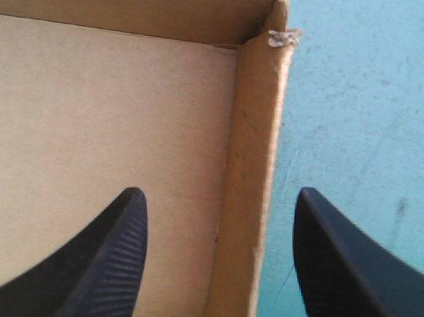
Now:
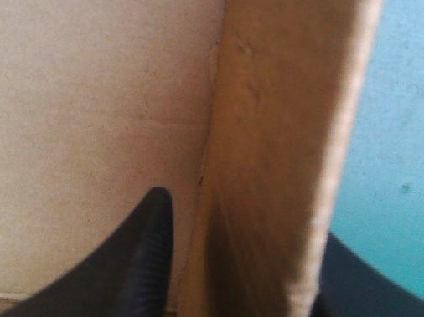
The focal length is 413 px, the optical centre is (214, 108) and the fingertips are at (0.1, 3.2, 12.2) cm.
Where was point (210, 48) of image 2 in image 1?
[222, 152]
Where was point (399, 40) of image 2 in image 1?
[339, 147]
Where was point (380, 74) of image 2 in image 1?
[330, 169]
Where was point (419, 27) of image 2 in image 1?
[351, 139]
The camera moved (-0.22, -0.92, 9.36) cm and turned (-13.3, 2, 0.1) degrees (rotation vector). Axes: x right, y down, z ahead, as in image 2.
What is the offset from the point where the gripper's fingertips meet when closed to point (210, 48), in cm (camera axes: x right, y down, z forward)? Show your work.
Match in image 1: (222, 152)
Lens distortion: small
With the camera's turn undone = (222, 152) rotated by (13.3, -2, -0.1) degrees = (208, 56)
Parallax in y = 56 − 48 = 8 px, too small to triangulate
Estimated depth ≈ 14.9 cm
Right of the camera = (x − centre x) × depth / focal length = (210 − 214) × 14.9 / 413 = -0.1 cm
Down from the camera = (y − centre y) × depth / focal length = (48 − 108) × 14.9 / 413 = -2.2 cm
From the fingertips = (right, down, depth) − fingertips = (-0.1, -2.2, 14.9) − (0.1, 3.2, 12.2) = (-0.2, -5.4, 2.7) cm
Between the fingers? no
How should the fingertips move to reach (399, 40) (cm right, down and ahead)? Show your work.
Match in image 1: (339, 147)
Lens distortion: small
With the camera's turn undone = (339, 147) rotated by (13.3, -2, -0.1) degrees = (324, 51)
Parallax in x = 324 − 399 = -75 px
Pixels from centre = 324 − 214 = 110 px
Depth = (focal length × move right − pixels from centre × move ahead) / parallax = (413 × (-0.22) − 110 × 9.36) / (-75) = (-90.86 − 1029.6) / (-75) = -1120.46 / (-75) = 14.9 cm
Right of the camera = (x − centre x) × depth / focal length = (399 − 214) × 14.9 / 413 = 6.7 cm
Down from the camera = (y − centre y) × depth / focal length = (40 − 108) × 14.9 / 413 = -2.5 cm
From the fingertips = (right, down, depth) − fingertips = (6.7, -2.5, 14.9) − (0.1, 3.2, 12.2) = (6.6, -5.7, 2.7) cm
Between the fingers? no
